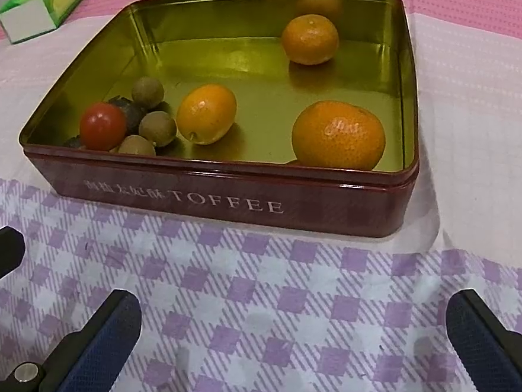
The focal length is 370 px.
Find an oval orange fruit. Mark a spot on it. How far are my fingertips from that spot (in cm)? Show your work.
Where the fingertips would meet: pixel (295, 288), depth ~ 12.9 cm
Oval orange fruit: pixel (207, 114), depth ~ 20.9 cm
Ahead = object depth - fingertip depth = 20.9 - 12.9 = 8.0 cm
Right of the fingertips ~ -5.2 cm
Down from the fingertips ~ -8.0 cm
Total distance = sqrt(ahead**2 + right**2 + down**2) = sqrt(8.0**2 + (-5.2)**2 + (-8.0)**2) = 12.5 cm
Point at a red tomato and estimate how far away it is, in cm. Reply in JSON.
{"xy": [104, 126], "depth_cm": 19.7}
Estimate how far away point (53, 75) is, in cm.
31.3
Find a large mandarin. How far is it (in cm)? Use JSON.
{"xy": [339, 133], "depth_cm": 15.0}
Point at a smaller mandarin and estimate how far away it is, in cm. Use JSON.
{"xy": [310, 39], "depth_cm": 25.0}
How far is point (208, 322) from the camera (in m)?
0.166
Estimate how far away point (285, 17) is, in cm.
27.7
